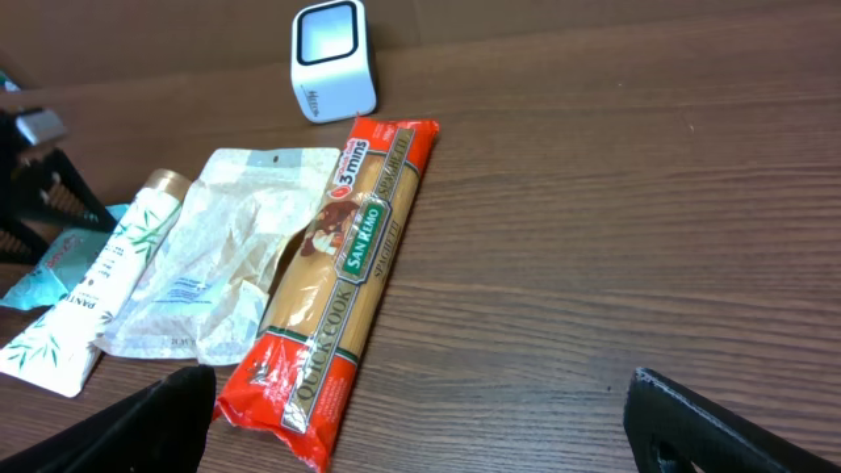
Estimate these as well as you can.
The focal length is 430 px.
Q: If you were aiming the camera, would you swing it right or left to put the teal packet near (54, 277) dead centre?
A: left
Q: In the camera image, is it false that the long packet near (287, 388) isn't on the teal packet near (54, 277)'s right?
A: yes
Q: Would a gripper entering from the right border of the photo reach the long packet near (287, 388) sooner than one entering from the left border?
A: no
